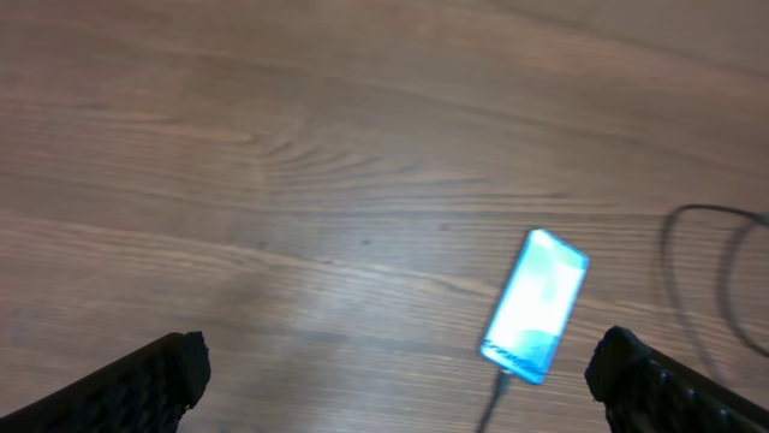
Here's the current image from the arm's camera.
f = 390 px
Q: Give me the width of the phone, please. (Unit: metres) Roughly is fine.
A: Around 0.08 m.
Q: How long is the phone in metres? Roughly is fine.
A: Around 0.16 m.
